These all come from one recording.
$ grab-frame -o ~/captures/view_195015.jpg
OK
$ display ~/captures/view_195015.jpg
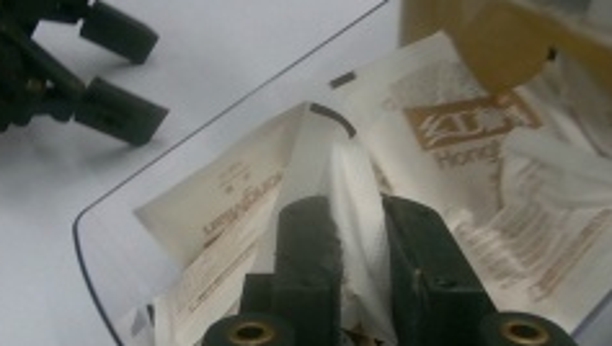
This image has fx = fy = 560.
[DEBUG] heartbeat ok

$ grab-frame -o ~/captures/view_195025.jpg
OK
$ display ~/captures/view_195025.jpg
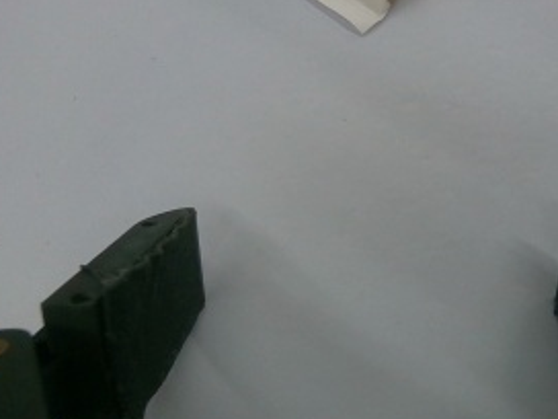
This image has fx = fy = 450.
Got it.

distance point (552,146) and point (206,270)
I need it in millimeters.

95

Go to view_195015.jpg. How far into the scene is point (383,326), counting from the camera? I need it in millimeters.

87

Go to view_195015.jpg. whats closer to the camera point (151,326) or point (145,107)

point (151,326)

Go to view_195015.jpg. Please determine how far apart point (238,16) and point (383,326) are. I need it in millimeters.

322

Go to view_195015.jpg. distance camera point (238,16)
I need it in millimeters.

377

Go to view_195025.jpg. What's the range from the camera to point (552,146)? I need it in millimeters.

110

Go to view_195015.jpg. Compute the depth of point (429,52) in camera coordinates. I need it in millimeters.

205

